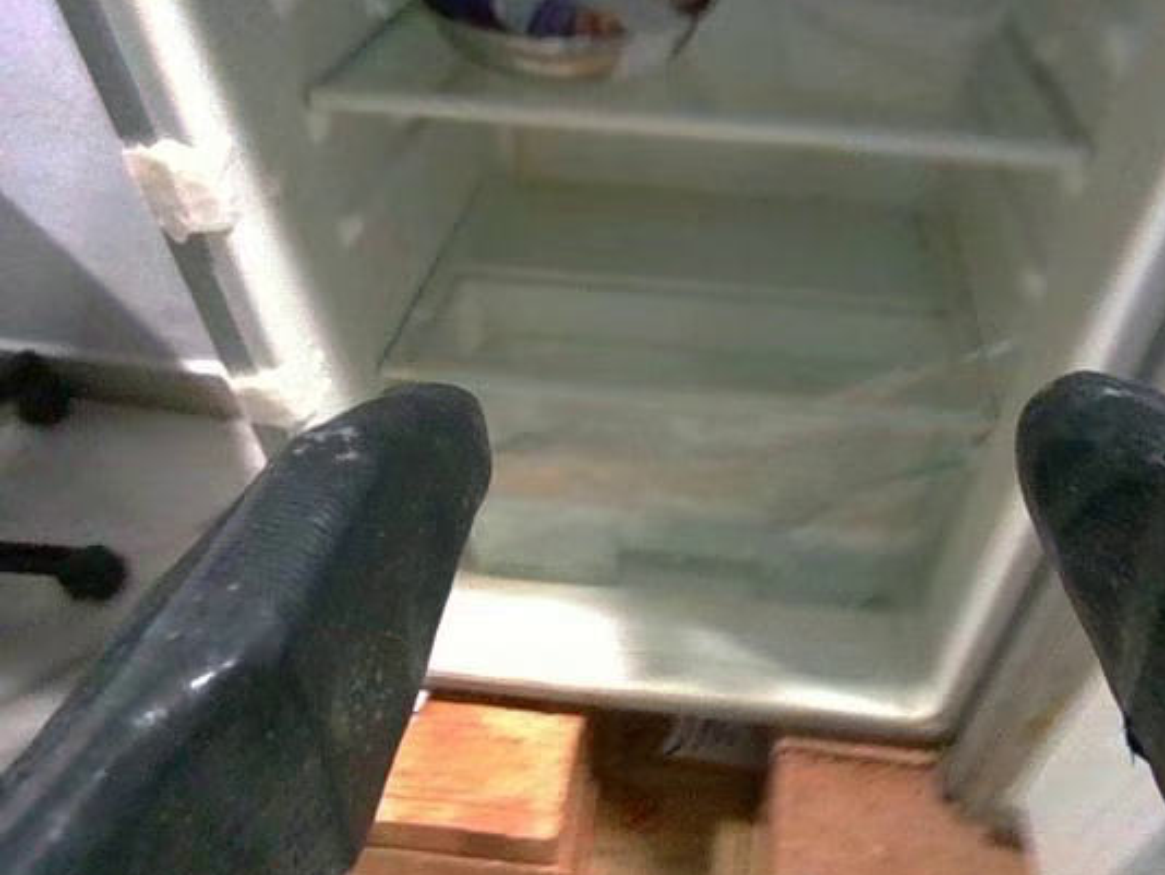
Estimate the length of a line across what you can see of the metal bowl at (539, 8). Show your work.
True span: about 14.7 cm
Endpoints: (428, 8), (710, 8)
Apparent span = 710 - 428 = 282 px
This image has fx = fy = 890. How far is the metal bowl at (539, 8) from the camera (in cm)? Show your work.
Depth = focal length * true span / apparent span = 890 * 14.7 / 282 = 46.4 cm
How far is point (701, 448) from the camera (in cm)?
58.9
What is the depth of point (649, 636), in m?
0.681
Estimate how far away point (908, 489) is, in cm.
60.1
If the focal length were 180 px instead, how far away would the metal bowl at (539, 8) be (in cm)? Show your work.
Depth = focal length * true span / apparent span = 180 * 14.7 / 282 = 9.4 cm
